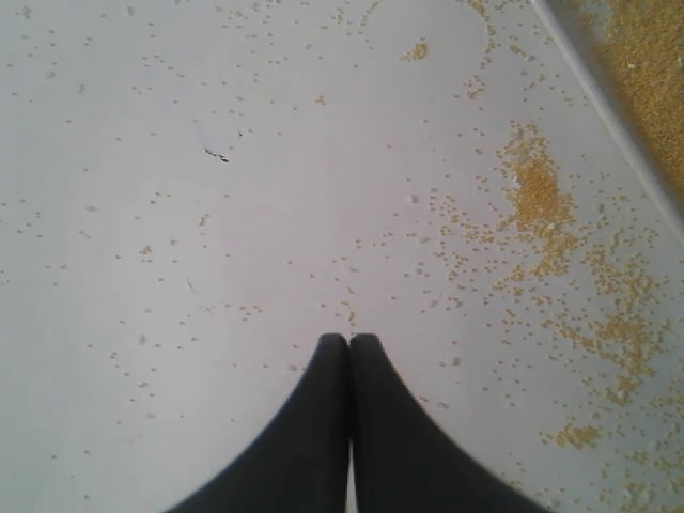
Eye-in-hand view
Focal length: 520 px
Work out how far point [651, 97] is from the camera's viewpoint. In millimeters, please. Roughly 272 mm from the viewpoint.
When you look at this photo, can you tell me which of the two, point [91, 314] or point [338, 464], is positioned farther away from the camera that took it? point [91, 314]
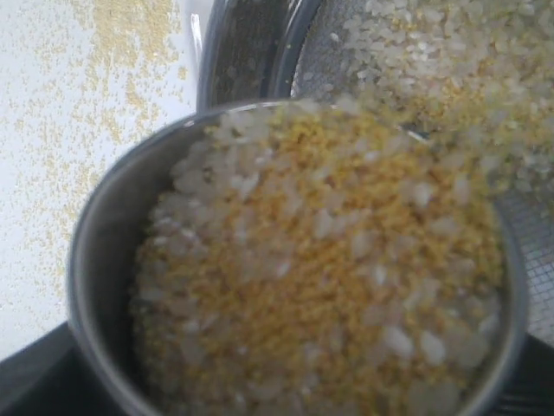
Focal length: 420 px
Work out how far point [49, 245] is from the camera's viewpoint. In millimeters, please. Roughly 384 mm from the viewpoint.
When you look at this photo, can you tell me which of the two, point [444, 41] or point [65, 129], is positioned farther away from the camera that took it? point [65, 129]
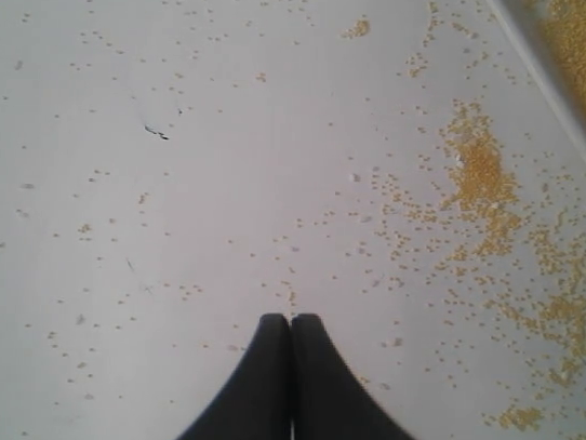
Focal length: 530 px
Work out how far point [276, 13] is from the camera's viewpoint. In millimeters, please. Roughly 283 mm from the viewpoint.
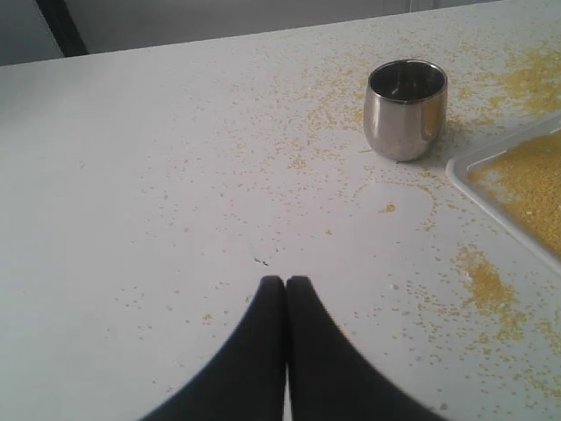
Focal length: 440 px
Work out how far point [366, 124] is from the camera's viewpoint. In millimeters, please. Roughly 412 mm from the viewpoint.
